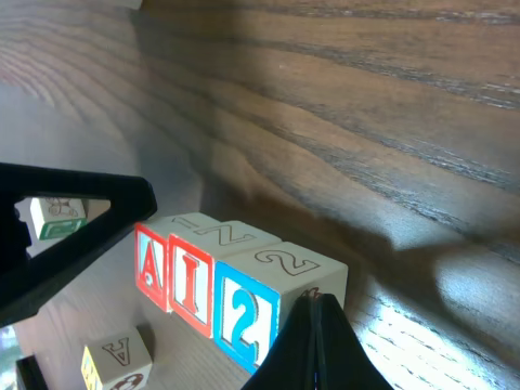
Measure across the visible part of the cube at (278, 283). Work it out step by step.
Real span ≈ 3.9 cm
Endpoints: (213, 332), (317, 254)
Span in pixels = √((317 - 213)² + (332 - 254)²) = 130 px
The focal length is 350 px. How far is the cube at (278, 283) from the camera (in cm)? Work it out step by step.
Distance = focal length × real span / span in pixels = 350 × 3.9 / 130 = 10.5 cm
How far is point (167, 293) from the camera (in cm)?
12.7
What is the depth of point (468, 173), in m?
0.085
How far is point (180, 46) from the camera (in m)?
0.166
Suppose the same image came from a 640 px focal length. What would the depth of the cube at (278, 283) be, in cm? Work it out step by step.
Distance = focal length × real span / span in pixels = 640 × 3.9 / 130 = 19.2 cm
